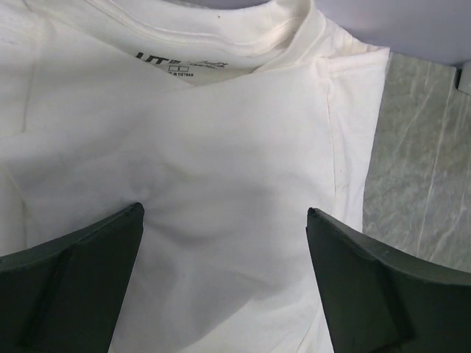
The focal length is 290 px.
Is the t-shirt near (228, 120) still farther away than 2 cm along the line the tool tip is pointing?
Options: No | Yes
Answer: Yes
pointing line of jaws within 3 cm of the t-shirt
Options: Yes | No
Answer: Yes
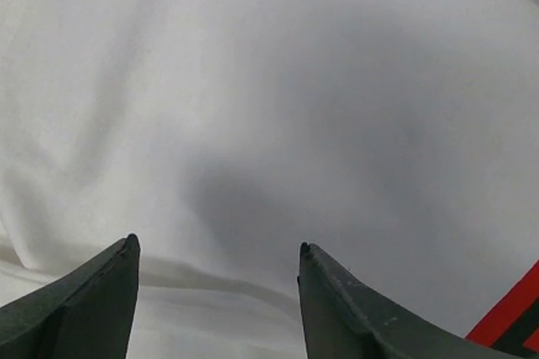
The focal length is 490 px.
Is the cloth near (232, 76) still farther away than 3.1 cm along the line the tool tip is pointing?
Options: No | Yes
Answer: Yes
